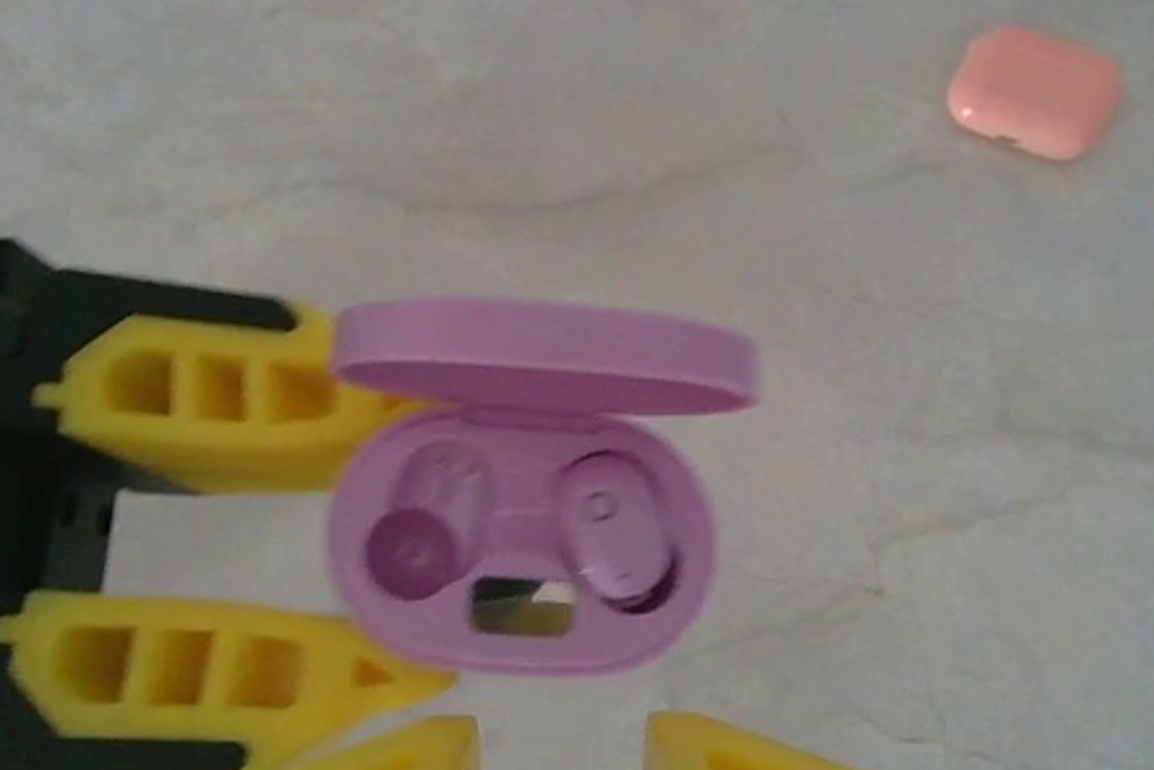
**If a camera's view just spans the earbud seen at (x=617, y=544), would the pink case seen at (x=513, y=486) at that same distance fit inside it too?
A. yes
B. no**
B. no

**To describe the pink case seen at (x=513, y=486) compared to the earbud seen at (x=617, y=544) in real life, which word is accurate, smaller or bigger?
A. bigger
B. smaller**
A. bigger

